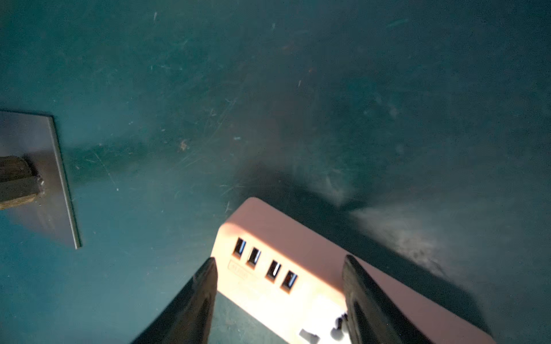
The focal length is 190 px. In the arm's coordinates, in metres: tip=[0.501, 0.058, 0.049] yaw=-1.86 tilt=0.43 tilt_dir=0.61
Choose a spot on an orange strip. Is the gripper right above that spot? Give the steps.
Orange strip: at (298, 238)
Spot straight below the gripper: (279, 264)
Gap right in the image ≈ 0.007 m
Gap up in the image ≈ 0.009 m
Image right, in the arm's axes = (cos(yaw), sin(yaw)) = (cos(-1.86), sin(-1.86)) = (-0.285, -0.958)
Image up, in the arm's axes = (-sin(yaw), cos(yaw)) = (0.958, -0.285)
Move = gap right · image right + gap up · image up = 0.007 · (-0.285, -0.958) + 0.009 · (0.958, -0.285) = (0.007, -0.009) m
Target = tip + move = (0.501, 0.058) + (0.007, -0.009) = (0.508, 0.049) m
Distance to move = √(0.007² + (-0.009)²) = 0.011 m
Lined up (within 0.02 m)? 0.011 < 0.02, so yes
